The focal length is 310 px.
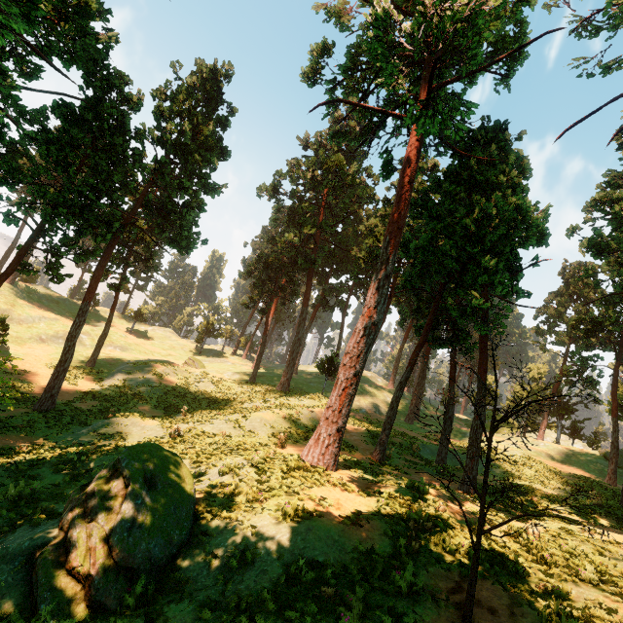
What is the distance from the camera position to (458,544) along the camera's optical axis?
9.02 meters

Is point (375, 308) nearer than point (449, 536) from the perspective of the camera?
No

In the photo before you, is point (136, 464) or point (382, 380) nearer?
point (136, 464)

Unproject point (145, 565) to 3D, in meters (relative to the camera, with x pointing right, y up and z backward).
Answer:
(-3.85, -5.89, -7.23)

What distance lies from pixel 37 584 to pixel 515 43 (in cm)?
3334

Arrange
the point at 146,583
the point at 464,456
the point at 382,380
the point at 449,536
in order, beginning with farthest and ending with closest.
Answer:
the point at 382,380
the point at 464,456
the point at 449,536
the point at 146,583

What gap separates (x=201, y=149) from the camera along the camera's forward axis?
26.8 metres

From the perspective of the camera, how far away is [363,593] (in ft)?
22.3

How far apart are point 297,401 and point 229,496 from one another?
19.6 metres

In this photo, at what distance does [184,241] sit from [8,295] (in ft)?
114

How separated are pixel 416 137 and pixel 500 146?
905 cm

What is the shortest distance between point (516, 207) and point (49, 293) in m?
65.7

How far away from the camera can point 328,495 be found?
10.9m

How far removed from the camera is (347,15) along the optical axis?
18.7 metres

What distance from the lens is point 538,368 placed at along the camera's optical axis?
2329 inches

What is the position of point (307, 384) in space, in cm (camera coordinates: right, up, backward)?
(-60, -1012, -4288)

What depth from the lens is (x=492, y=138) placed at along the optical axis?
68.8 feet

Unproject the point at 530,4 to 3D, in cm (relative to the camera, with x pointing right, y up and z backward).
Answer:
(1115, 1567, -1589)

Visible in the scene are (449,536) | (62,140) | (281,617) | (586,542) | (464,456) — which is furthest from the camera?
(464,456)

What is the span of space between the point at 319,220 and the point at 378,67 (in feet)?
67.8

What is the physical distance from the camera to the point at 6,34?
7.88m

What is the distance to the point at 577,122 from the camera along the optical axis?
56.0 ft
